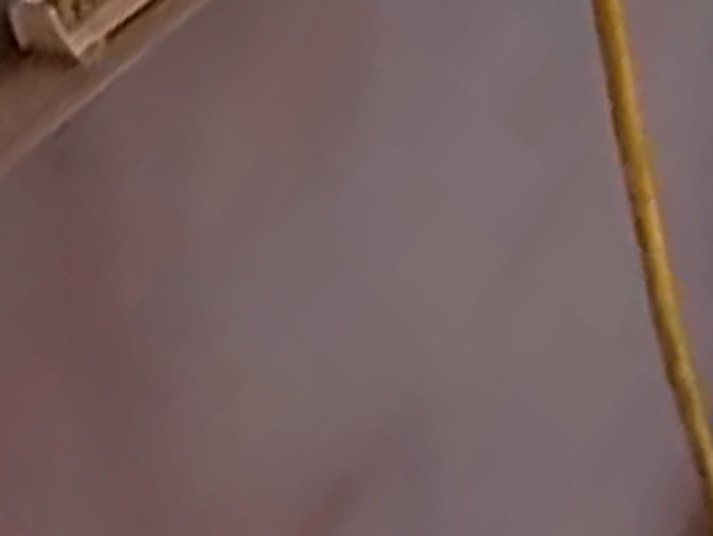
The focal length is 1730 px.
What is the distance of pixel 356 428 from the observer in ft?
3.935

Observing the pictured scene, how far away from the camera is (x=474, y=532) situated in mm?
1259

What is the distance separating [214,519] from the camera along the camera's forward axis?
2.565 ft

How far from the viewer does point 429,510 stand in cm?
124.3

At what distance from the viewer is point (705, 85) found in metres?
1.769

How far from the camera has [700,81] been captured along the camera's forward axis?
1.769 meters

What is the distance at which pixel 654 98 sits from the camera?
1.781m

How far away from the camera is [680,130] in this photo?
70.82 inches

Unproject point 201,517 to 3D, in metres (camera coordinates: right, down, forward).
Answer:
(-0.069, 0.111, 0.774)

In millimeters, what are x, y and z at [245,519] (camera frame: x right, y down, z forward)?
(-51, 116, 803)

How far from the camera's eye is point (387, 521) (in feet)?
4.103
